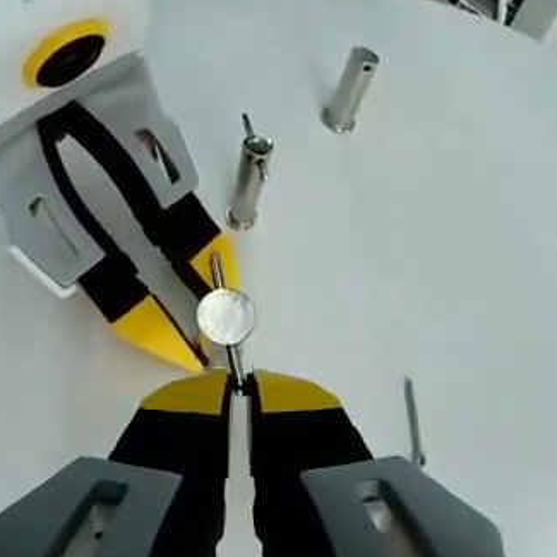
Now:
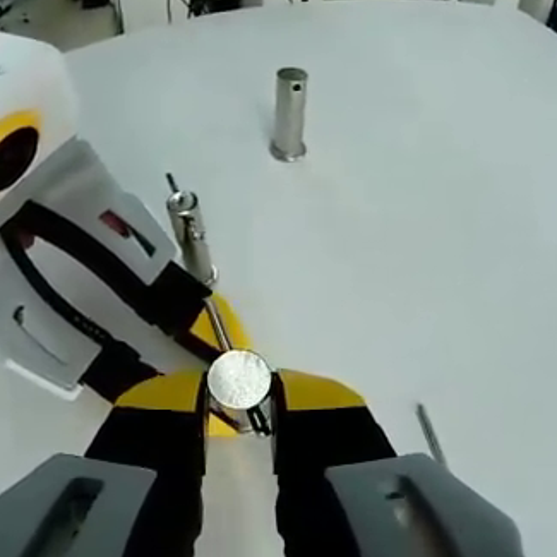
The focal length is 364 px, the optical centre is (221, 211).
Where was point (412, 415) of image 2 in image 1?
[399, 391]
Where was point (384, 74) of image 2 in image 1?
[435, 77]
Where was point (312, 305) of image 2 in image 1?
[336, 269]
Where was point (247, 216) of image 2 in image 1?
[291, 172]
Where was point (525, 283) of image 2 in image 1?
[514, 305]
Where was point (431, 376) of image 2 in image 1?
[422, 360]
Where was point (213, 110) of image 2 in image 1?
[273, 63]
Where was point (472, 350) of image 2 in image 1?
[459, 348]
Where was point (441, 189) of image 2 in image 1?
[464, 198]
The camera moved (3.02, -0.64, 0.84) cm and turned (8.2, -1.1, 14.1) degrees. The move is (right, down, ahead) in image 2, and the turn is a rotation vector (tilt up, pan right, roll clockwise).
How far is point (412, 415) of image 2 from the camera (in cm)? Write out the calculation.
Same point in image 1: (399, 391)
Lens distortion: too large to triangulate
Depth by eye ≈ 13.8 cm
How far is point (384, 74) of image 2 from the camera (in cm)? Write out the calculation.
Same point in image 1: (435, 77)
Lens distortion: too large to triangulate
Depth by eye ≈ 33.1 cm
